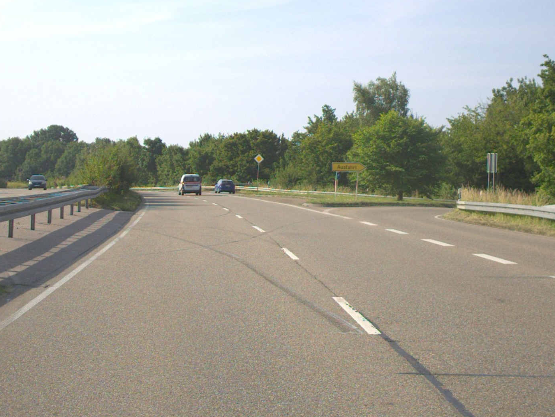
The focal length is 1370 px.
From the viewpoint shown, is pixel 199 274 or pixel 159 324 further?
pixel 199 274

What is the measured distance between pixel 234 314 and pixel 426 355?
368cm

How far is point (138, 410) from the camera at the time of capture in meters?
8.79

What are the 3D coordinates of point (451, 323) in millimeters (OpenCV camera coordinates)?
(1792, 1168, 14103)

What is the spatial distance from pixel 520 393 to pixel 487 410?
0.74 m

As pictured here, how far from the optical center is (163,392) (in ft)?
31.5

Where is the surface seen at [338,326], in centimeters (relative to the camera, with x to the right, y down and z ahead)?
(62, 118, 1386)

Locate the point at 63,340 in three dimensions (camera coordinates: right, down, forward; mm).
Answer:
(-1951, 1198, 12453)

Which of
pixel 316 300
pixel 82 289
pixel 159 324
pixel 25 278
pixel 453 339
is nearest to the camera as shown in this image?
pixel 453 339

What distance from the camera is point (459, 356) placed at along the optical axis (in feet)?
38.0

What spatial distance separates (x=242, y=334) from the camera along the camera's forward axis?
43.1 ft

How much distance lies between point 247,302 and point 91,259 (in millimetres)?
8148

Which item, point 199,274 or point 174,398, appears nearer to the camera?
point 174,398

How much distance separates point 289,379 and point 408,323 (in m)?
4.03

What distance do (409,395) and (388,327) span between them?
4.32m

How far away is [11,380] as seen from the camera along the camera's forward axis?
10083 millimetres

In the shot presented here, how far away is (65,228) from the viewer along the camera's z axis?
3359cm

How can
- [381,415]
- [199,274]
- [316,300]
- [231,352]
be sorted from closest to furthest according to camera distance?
[381,415]
[231,352]
[316,300]
[199,274]

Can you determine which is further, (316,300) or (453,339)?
(316,300)

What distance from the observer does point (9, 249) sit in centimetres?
2438

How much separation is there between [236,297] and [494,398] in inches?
305

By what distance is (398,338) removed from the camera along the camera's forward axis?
41.9 ft

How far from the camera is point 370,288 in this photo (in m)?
18.5
